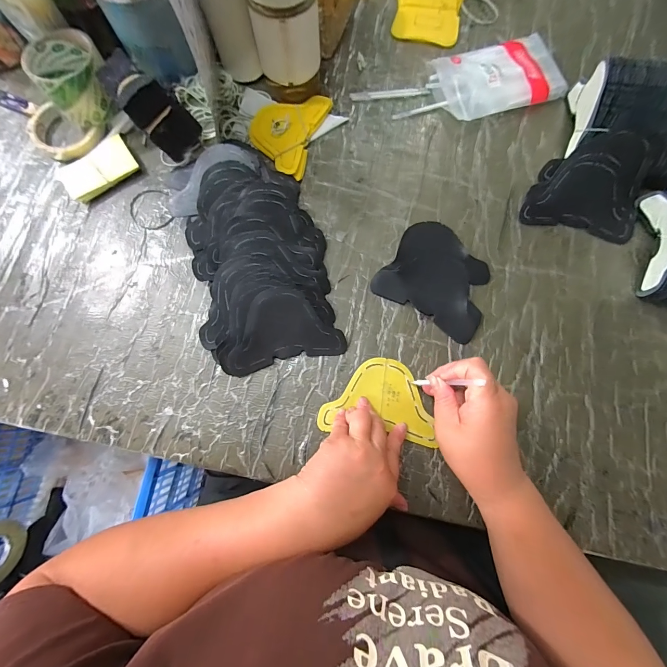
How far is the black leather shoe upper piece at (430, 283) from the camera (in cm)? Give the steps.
Edge pixels: (378, 270), (478, 328)
Real size ≈ 14.3 cm
Apparent size = sqrt((478 - 378)^2 + (328 - 270)^2) = 116 px
Focal length ≈ 320 px
Depth = focal length * real size / apparent size = 320 * 14.3 / 116 = 39.4 cm
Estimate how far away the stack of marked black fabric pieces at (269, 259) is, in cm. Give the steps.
Edge pixels: (223, 142), (273, 363)
Real size ≈ 27.4 cm
Apparent size = sqrt((273 - 223)^2 + (363 - 142)^2) = 227 px
Depth = focal length * real size / apparent size = 320 * 27.4 / 227 = 38.6 cm
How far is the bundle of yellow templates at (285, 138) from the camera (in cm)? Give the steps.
Edge pixels: (320, 95), (287, 175)
Real size ≈ 12.1 cm
Apparent size = sqrt((320 - 287)^2 + (175 - 95)^2) = 87 px
Depth = focal length * real size / apparent size = 320 * 12.1 / 87 = 44.5 cm
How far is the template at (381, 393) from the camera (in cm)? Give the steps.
Edge pixels: (317, 413), (434, 431)
Real size ≈ 13.5 cm
Apparent size = sqrt((434 - 317)^2 + (431 - 413)^2) = 118 px
Depth = focal length * real size / apparent size = 320 * 13.5 / 118 = 36.6 cm
